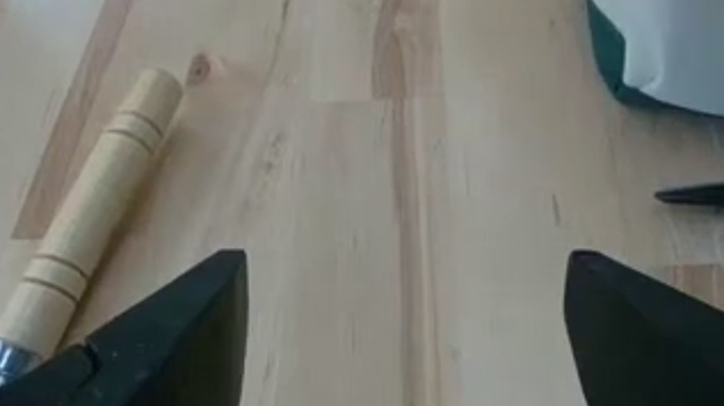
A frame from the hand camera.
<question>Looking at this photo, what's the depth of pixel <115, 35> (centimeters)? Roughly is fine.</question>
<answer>I'd estimate 27 cm.</answer>
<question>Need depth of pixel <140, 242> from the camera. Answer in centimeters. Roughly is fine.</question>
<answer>It's roughly 21 cm from the lens.</answer>
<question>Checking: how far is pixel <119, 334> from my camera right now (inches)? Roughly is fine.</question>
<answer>Looks like 3 in.</answer>
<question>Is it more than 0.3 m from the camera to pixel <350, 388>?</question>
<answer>no</answer>
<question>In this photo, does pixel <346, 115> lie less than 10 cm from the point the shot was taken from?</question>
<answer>no</answer>
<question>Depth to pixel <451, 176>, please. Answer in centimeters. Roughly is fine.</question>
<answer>I'd estimate 21 cm.</answer>
